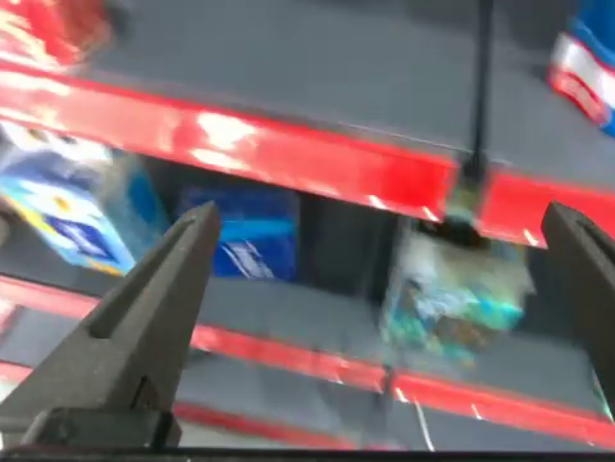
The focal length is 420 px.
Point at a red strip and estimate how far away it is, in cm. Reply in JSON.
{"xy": [327, 164], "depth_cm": 26.4}
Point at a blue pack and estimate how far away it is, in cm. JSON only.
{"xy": [255, 254], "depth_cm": 57.6}
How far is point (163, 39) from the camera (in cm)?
29.8
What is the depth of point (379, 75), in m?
0.29
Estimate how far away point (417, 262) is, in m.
0.43
